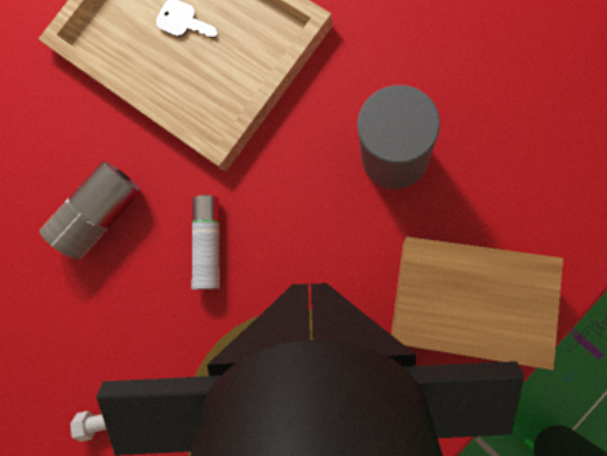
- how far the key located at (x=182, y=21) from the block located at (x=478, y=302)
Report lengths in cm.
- Approximately 22.8 centimetres.
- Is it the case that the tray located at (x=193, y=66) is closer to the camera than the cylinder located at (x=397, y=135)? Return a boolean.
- false
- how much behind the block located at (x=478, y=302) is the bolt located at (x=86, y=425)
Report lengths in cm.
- That's about 4.5 centimetres.
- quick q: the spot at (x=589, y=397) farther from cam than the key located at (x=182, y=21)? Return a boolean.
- true
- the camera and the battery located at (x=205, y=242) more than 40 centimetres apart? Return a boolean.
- false
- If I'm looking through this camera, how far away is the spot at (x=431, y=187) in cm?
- Maybe 26.6 centimetres.
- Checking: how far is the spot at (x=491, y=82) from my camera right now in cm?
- I'd estimate 26.9 centimetres.
